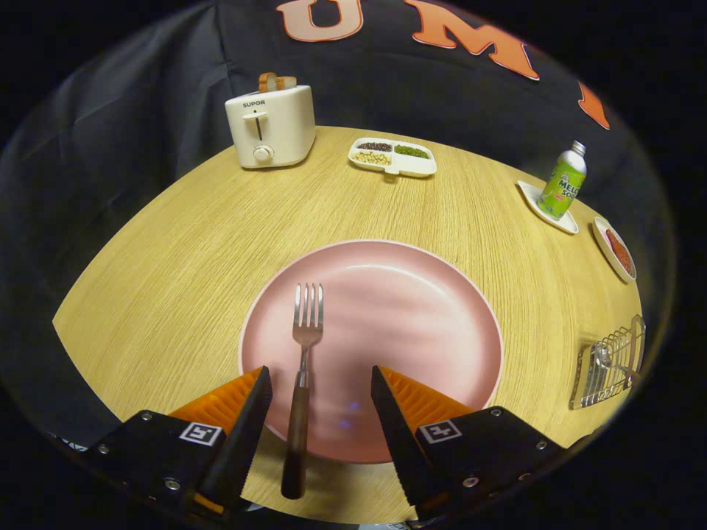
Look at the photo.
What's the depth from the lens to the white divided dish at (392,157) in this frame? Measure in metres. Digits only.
0.386
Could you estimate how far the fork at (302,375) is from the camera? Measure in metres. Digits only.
0.137
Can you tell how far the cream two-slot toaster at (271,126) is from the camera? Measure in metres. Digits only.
0.298
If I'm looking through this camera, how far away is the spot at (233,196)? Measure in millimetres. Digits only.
313
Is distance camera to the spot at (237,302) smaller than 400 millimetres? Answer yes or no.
Yes
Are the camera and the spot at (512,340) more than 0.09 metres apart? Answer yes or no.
Yes
